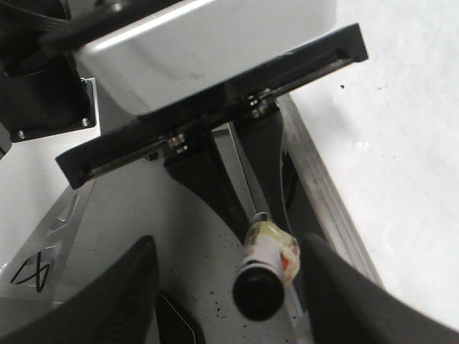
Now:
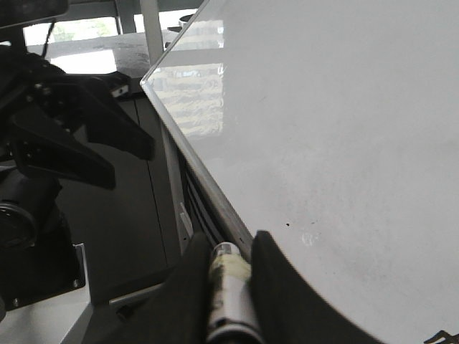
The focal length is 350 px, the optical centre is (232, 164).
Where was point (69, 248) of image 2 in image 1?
[76, 82]
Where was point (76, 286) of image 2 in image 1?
[86, 125]
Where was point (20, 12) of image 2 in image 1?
moved
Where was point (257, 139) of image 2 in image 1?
out of view
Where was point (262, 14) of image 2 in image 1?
out of view
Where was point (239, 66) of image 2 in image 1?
out of view
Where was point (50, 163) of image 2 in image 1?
moved
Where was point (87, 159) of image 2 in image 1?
moved
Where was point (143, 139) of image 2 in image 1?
moved
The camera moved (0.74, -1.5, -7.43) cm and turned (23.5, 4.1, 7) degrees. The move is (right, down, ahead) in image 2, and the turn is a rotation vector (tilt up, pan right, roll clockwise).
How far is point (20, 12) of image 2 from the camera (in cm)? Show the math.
Match in image 1: it moved, so can't triangulate
Depth by eye ≈ 24.3 cm
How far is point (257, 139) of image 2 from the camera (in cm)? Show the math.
Match in image 1: out of view, so can't triangulate
Depth by eye ≈ 43.7 cm
